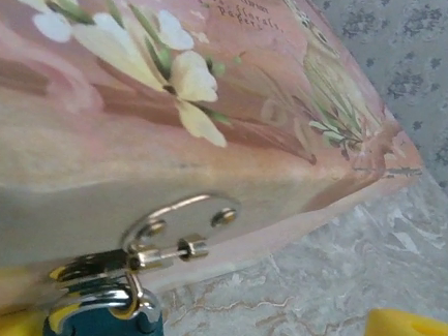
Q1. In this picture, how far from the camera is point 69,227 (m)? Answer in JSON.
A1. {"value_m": 0.061}

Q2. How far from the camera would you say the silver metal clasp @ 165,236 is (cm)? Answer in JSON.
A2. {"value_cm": 8.2}

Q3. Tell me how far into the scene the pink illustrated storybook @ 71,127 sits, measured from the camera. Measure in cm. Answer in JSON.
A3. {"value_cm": 5.6}

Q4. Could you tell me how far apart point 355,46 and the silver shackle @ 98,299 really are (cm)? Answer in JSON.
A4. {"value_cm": 62.4}

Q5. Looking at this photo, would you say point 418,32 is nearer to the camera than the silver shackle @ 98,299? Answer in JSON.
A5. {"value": false}

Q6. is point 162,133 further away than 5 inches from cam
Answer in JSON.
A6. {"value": false}

